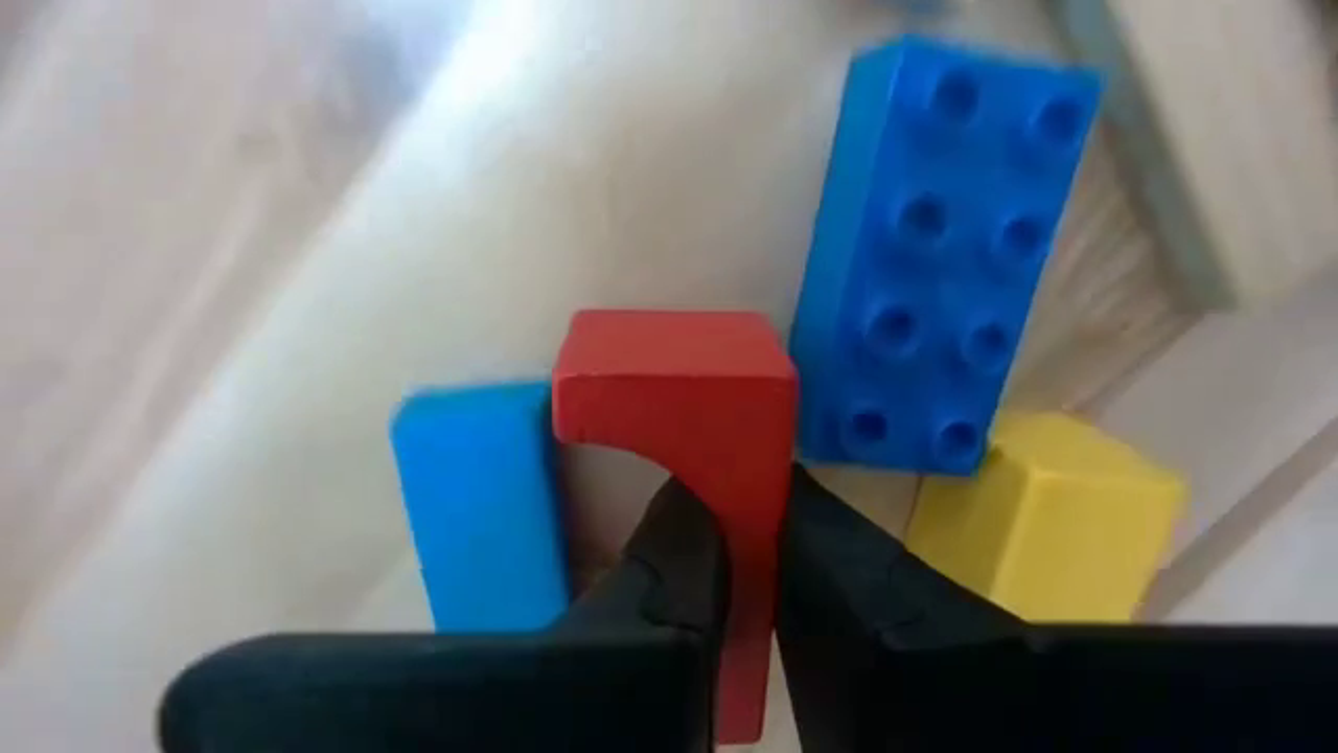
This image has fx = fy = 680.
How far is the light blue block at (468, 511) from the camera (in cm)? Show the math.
Physical size ≈ 2.3 cm
Endpoints: (408, 518), (561, 501)
Size in the image = √((561 − 408)² + (518 − 501)²) = 154 px
Depth = focal length × physical size ÷ size in the image = 680 × 2.3 ÷ 154 = 10.2 cm
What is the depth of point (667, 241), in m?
0.114
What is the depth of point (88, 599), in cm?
12.1
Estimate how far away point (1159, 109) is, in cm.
10.3
